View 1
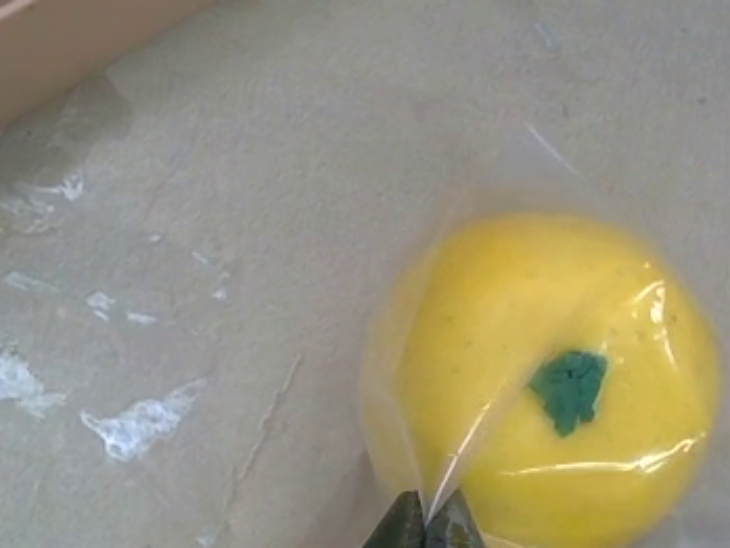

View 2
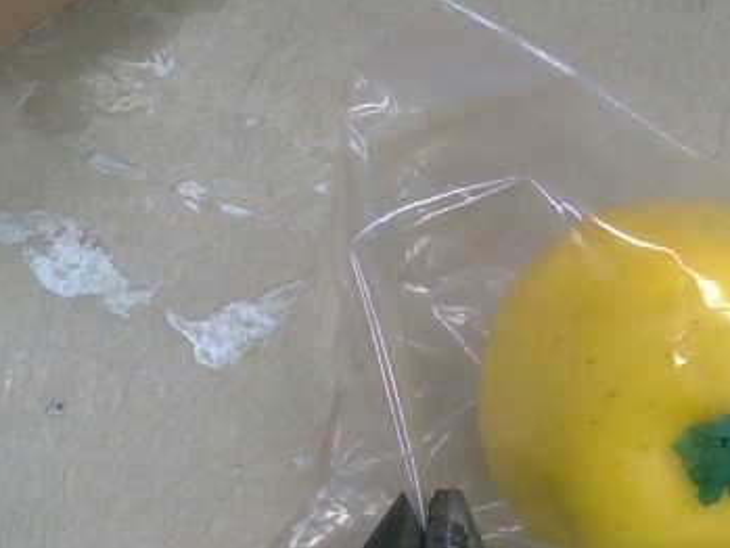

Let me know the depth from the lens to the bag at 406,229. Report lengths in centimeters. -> approx. 20.1cm
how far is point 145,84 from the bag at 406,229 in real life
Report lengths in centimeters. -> approx. 6.8cm
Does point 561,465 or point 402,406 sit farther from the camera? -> point 402,406
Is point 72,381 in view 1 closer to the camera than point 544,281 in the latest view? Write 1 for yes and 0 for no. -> 0
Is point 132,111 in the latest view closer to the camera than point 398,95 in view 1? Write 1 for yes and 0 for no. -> 1
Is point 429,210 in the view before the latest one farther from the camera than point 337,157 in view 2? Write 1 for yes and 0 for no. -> 1
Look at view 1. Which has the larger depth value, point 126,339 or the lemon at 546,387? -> point 126,339
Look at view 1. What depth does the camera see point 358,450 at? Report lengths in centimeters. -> approx. 22.0cm
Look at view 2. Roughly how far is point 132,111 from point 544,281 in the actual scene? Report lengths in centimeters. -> approx. 10.7cm
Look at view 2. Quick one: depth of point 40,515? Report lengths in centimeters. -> approx. 18.3cm
